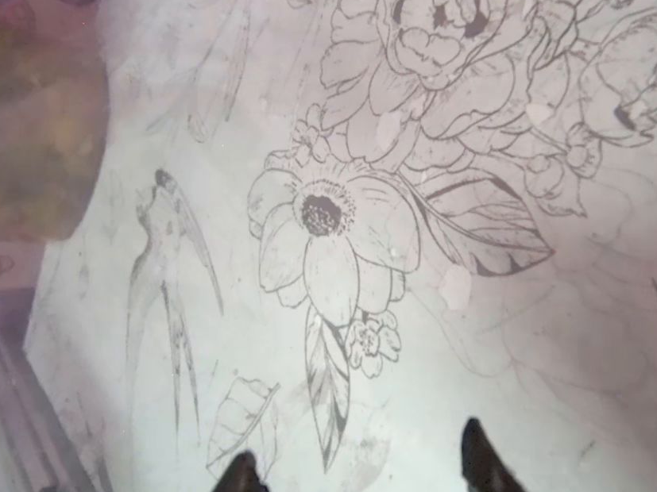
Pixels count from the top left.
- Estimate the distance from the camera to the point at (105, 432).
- About 33.2 centimeters
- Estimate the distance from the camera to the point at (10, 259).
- About 52.2 centimeters
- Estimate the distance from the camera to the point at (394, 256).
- About 17.5 centimeters
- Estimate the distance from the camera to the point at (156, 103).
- About 32.9 centimeters
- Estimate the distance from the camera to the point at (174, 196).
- About 29.8 centimeters
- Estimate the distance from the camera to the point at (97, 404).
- About 34.6 centimeters
